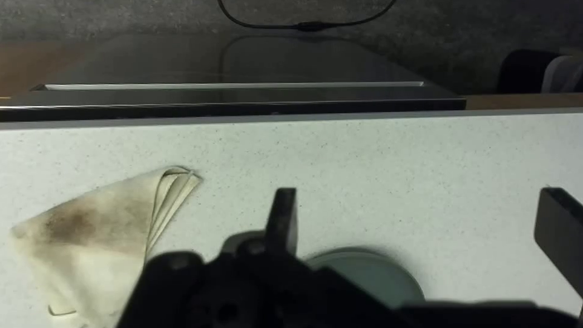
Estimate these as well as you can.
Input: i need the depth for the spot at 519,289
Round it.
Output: Around 67cm
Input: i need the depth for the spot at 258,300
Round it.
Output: Around 11cm
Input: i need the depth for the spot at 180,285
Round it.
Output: Around 10cm
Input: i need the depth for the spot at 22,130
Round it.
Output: Around 48cm
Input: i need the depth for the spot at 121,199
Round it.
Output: Around 50cm
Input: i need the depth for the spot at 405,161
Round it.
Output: Around 56cm
